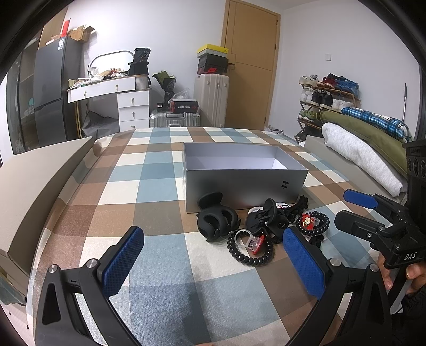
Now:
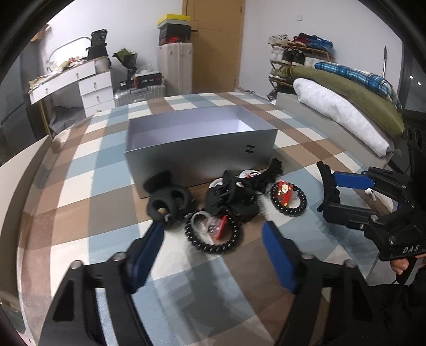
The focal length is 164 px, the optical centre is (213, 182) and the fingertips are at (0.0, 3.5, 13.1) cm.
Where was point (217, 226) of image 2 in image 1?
[256, 242]
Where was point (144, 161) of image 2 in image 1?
[198, 182]
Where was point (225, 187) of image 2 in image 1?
[265, 212]
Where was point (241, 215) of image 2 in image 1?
[274, 237]
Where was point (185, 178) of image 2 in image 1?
[229, 202]
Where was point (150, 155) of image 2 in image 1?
[204, 177]
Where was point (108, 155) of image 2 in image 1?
[152, 170]
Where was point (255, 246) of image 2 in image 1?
[283, 263]
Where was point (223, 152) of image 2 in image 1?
[262, 185]
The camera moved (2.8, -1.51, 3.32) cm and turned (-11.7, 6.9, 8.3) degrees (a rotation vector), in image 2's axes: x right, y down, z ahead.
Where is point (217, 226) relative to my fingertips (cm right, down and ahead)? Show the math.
Same point in image 1: (256, 242)
Lens distortion: too large to triangulate
Estimated depth ≈ 13.8 cm
Right of the camera = (x − centre x) × depth / focal length = (217 − 213) × 13.8 / 164 = 0.3 cm
Down from the camera = (y − centre y) × depth / focal length = (226 − 182) × 13.8 / 164 = 3.7 cm
From the fingertips = (right, down, depth) − fingertips = (0.3, 3.7, 13.8) − (0.0, 3.5, 13.1) = (0.3, 0.2, 0.7) cm
Would closing now pinch that exact spot? maybe
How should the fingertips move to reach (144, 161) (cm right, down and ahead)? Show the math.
Same point in image 1: (198, 182)
Lens distortion: too large to triangulate
Estimated depth ≈ 14.8 cm
Right of the camera ≈ -6.6 cm
Down from the camera ≈ -1.9 cm
From the fingertips = (right, down, depth) − fingertips = (-6.6, -1.9, 14.8) − (0.0, 3.5, 13.1) = (-6.6, -5.4, 1.7) cm
Would closing now pinch that exact spot? no
